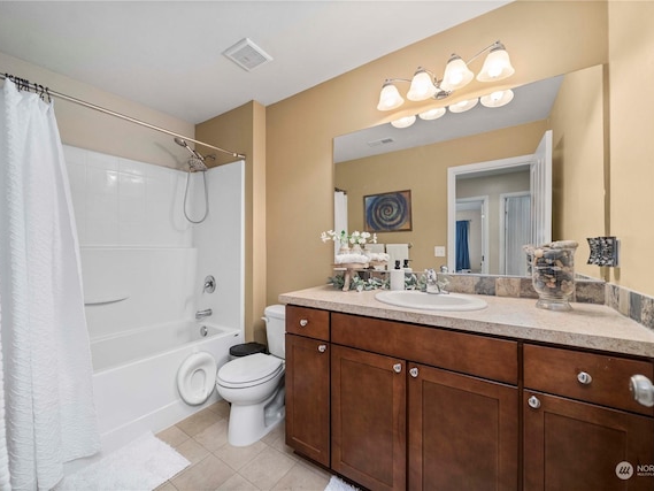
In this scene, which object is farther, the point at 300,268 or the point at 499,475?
the point at 300,268

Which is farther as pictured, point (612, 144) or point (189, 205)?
point (189, 205)

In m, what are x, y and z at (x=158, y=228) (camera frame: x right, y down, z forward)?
(-1.60, -0.16, 2.59)

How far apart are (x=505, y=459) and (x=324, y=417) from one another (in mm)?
774

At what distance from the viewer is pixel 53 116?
1536mm

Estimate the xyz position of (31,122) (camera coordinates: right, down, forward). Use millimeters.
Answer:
(-1541, -644, 1445)

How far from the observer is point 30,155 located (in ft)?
4.62

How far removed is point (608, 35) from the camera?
116 cm

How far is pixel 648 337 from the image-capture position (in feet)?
2.42

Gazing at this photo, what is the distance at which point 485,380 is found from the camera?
936 millimetres

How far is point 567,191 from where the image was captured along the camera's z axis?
4.11ft

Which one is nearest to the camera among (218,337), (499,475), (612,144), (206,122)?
(499,475)

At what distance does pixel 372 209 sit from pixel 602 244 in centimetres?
114

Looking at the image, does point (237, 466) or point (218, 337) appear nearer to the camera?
point (237, 466)

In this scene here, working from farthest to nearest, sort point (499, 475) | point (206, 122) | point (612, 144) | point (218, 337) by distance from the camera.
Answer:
point (206, 122) → point (218, 337) → point (612, 144) → point (499, 475)

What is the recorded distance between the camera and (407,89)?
1.70 meters

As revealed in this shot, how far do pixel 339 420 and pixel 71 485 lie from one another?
1.40 meters

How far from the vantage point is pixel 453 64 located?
1417mm

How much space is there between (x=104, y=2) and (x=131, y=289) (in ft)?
6.46

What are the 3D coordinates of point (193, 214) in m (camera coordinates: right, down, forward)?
(-1.37, -0.32, 2.82)

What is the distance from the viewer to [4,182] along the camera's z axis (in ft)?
4.44

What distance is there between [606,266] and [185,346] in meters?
2.42

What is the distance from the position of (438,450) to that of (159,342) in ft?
7.92
